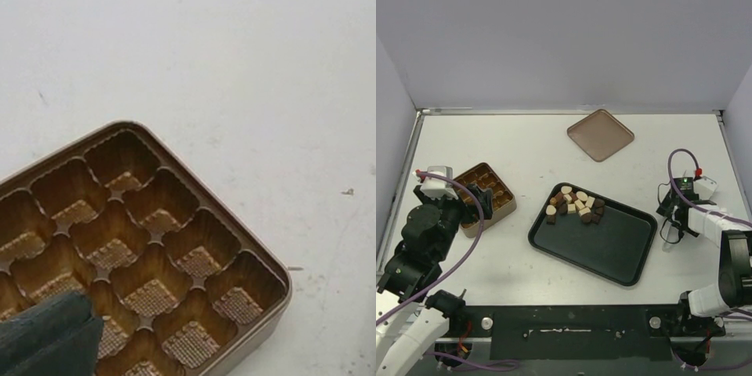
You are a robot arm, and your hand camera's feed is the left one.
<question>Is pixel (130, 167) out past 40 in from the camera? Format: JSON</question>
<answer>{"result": false}</answer>
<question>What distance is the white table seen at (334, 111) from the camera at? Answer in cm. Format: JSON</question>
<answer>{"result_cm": 53.5}</answer>
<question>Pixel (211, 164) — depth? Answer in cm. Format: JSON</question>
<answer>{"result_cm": 49.1}</answer>
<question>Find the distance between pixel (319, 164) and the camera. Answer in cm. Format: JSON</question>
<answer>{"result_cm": 49.9}</answer>
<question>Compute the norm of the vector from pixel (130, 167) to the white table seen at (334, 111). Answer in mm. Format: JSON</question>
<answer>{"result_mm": 209}</answer>
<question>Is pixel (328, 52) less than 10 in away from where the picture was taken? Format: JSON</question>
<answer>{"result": false}</answer>
